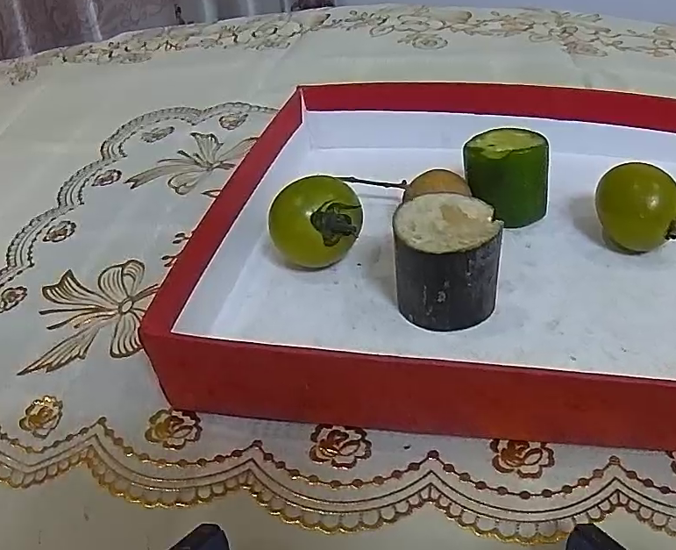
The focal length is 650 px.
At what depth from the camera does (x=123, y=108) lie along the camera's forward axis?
429mm

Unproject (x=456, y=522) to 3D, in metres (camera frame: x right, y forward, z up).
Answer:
(0.031, 0.161, -0.064)

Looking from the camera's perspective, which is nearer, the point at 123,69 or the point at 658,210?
the point at 658,210

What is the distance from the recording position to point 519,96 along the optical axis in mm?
302

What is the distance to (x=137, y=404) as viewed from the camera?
204 mm

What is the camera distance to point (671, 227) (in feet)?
0.731

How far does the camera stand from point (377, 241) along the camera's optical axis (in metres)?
0.258

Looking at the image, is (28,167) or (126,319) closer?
(126,319)

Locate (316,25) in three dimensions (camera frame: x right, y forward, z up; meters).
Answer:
(-0.021, 0.523, 0.209)

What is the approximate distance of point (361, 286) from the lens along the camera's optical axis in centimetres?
23.8

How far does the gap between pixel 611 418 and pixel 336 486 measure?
0.254ft

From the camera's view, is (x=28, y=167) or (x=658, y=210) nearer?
(x=658, y=210)

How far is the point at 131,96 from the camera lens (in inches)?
17.54

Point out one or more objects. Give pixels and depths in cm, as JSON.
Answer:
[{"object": "dark cut stalk", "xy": [449, 262], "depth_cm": 19.6}, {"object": "green tomatoes", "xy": [316, 222], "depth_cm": 23.0}]

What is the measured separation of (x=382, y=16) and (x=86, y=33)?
22.74 inches

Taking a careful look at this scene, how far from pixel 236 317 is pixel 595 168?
0.180 meters

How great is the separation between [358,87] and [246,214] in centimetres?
9.9

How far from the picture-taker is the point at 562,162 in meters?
0.298
